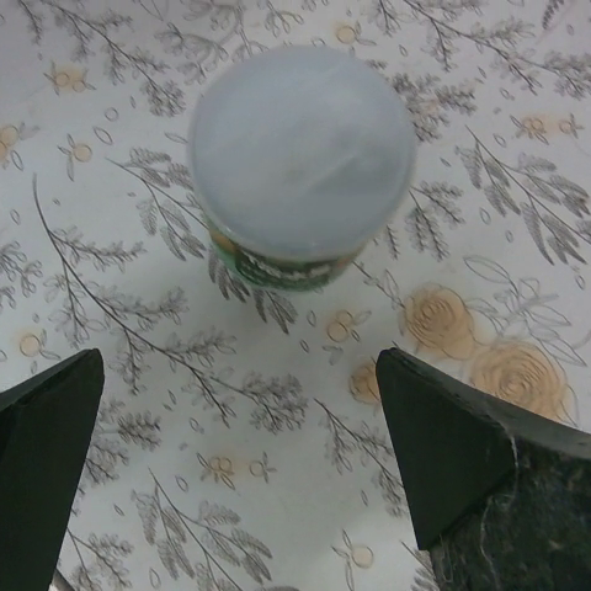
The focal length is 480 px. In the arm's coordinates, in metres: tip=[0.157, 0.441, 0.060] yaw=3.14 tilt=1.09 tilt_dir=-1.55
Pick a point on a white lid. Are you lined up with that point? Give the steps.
White lid: at (303, 142)
Where the gripper would land if it went straight down: (248, 372)
Offset right in the image ≈ 0.020 m
Offset up in the image ≈ 0.062 m
Image right, in the arm's axes = (cos(yaw), sin(yaw)) = (cos(3.14), sin(3.14)) = (-1.000, 0.002)
Image up, in the arm's axes = (-sin(yaw), cos(yaw)) = (-0.002, -1.000)
Move = offset right · image right + offset up · image up = 0.020 · (-1.000, 0.002) + 0.062 · (-0.002, -1.000) = (-0.020, -0.062) m
Goal = tip + move = (0.157, 0.441) + (-0.020, -0.062) = (0.137, 0.379) m
Distance to move = √((-0.020)² + (-0.062)²) = 0.065 m
Lined up (within 0.02 m)? 0.065 ≥ 0.02, so no
